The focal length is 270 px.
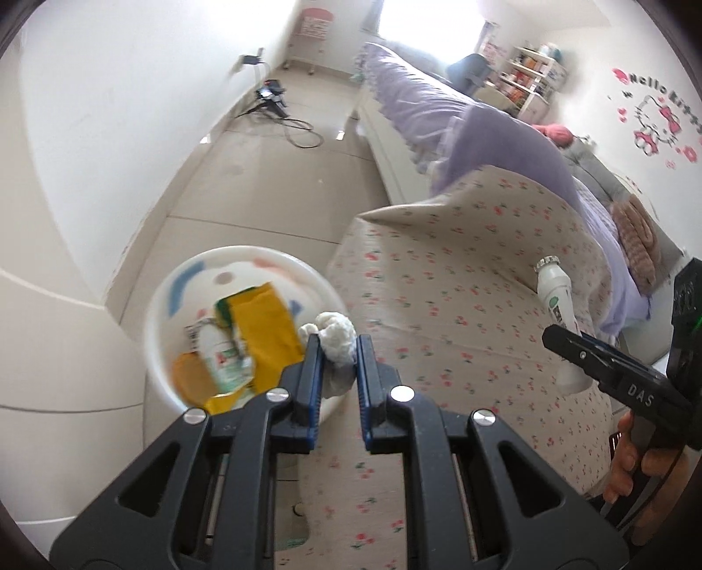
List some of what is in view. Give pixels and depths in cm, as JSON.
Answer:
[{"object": "crumpled white tissue", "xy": [338, 340], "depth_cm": 10.7}, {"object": "small white bottle", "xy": [220, 360], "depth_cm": 22.7}, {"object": "purple quilt", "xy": [439, 110], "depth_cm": 52.9}, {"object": "white trash bin", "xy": [184, 281], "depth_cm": 22.7}, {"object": "floral cover", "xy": [461, 316], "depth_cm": 28.9}, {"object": "power strip", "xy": [272, 101], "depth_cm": 110.6}]

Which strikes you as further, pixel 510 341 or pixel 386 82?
pixel 386 82

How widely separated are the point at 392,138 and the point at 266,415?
3.431ft

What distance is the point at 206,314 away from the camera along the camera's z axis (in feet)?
0.892

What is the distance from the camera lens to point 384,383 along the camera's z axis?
3.22 inches

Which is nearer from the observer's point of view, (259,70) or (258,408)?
(258,408)

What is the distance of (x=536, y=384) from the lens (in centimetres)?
26.5

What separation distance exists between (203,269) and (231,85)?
3.352ft

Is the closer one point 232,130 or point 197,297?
point 197,297

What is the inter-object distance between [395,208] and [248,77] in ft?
4.174

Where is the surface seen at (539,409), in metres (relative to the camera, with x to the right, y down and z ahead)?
(0.256, 0.171, 0.242)

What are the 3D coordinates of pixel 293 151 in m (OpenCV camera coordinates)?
(-0.188, -0.508, 1.014)

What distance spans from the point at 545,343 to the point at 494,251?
22.9cm

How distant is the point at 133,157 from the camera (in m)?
0.379

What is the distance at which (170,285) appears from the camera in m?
0.207

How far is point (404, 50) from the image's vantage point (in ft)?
5.945

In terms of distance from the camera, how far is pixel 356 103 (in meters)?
1.466

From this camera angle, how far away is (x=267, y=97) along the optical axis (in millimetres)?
1094
